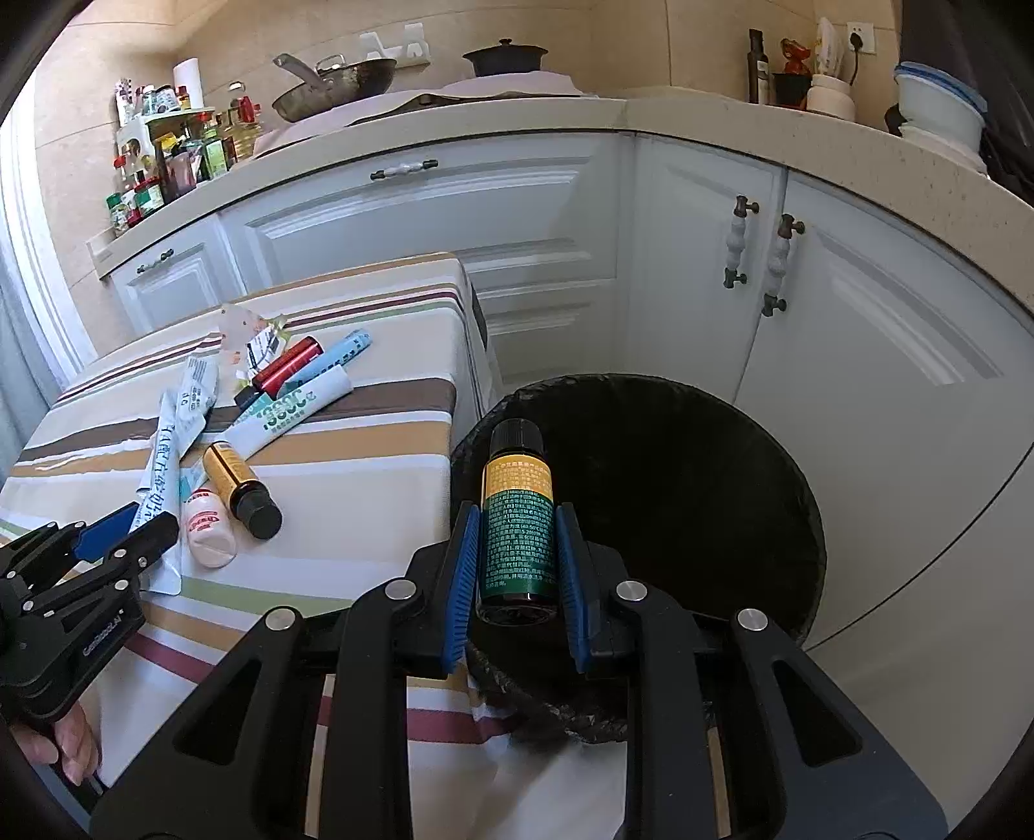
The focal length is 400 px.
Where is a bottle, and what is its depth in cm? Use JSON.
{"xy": [518, 567], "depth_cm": 9.9}
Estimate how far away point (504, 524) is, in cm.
10.9
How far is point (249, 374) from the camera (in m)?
0.24
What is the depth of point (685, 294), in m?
0.57
